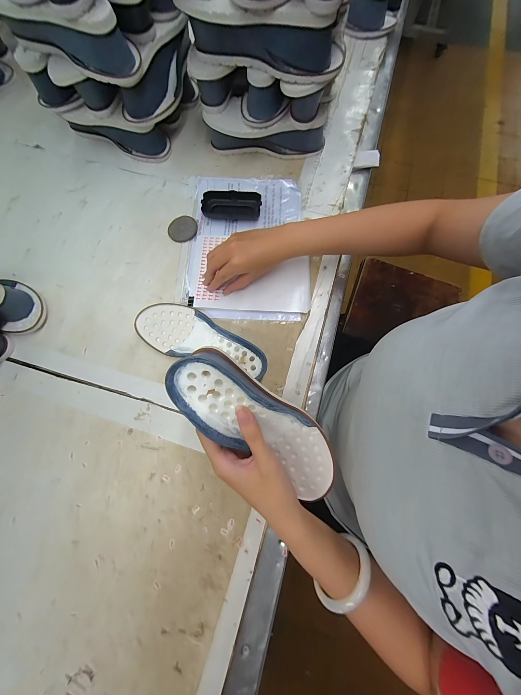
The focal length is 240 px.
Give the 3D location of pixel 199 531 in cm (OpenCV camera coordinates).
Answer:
(-8.8, 26.4, 34.9)

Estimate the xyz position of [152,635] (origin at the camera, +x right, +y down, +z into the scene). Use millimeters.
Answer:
(-142, 381, 321)

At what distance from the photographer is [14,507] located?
1.175ft

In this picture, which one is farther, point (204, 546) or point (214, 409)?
point (204, 546)

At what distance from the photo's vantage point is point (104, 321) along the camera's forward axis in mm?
432

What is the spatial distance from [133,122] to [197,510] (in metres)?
0.685

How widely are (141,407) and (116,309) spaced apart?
0.184 meters

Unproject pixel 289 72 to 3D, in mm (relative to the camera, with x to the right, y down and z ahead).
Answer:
(45, -427, 377)

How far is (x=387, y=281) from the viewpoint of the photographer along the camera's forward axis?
2.360 ft

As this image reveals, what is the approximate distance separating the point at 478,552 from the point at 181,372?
24.1cm

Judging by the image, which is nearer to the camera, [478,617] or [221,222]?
[478,617]

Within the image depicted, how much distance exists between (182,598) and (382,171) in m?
1.962

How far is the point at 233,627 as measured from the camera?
0.322 metres

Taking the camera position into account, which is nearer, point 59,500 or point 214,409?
point 214,409

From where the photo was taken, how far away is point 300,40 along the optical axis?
1.136 feet

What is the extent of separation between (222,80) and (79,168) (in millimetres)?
341

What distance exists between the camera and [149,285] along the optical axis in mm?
447

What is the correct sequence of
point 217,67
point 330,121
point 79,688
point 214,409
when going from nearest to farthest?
point 214,409
point 79,688
point 217,67
point 330,121

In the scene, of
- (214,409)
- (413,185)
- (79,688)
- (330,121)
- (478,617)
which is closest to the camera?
(478,617)

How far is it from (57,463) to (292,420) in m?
0.373

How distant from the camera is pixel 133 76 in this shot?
38.9 centimetres

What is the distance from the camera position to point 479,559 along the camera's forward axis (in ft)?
0.473

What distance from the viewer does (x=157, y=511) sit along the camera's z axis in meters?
0.357
